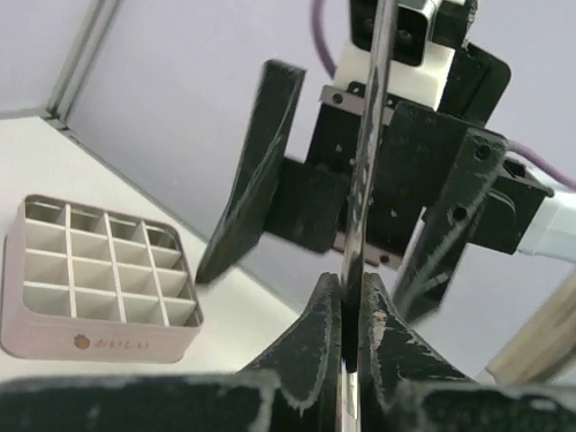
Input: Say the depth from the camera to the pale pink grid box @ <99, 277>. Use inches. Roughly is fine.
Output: 22 in
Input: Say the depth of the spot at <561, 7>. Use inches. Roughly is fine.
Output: 24 in
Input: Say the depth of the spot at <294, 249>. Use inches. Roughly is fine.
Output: 34 in
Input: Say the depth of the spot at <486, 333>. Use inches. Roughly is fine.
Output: 31 in
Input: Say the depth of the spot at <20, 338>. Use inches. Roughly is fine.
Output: 19 in
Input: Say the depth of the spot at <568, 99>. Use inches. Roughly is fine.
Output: 25 in
